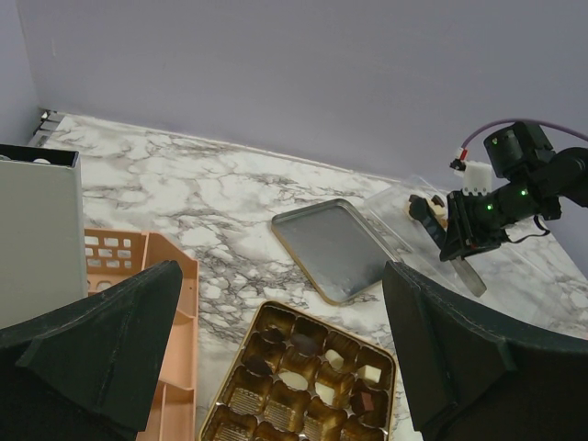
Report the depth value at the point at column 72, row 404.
About 3.0 inches.
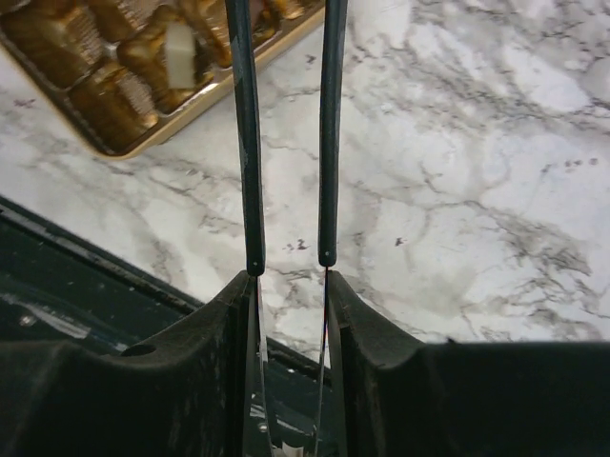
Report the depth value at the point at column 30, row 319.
About 12.7 inches.
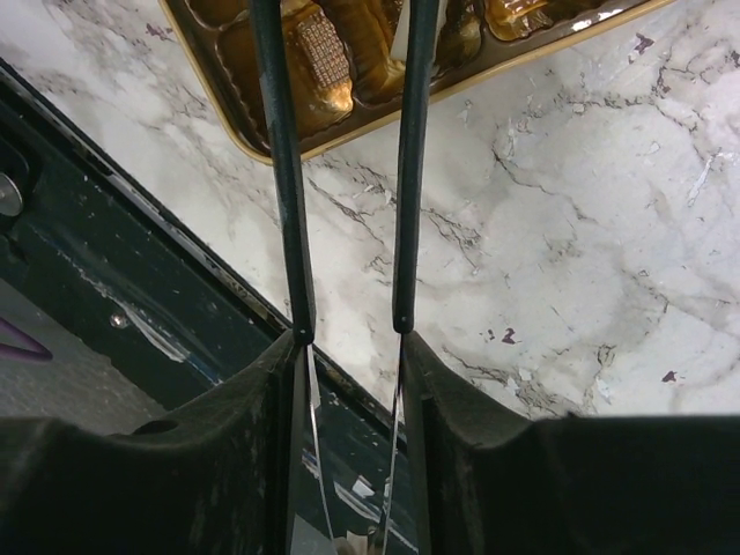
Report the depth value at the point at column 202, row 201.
About 9.6 inches.
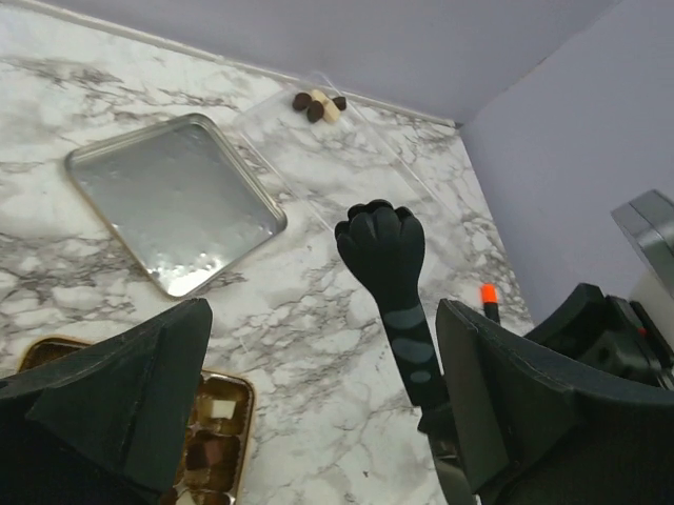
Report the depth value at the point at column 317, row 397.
About 18.4 inches.
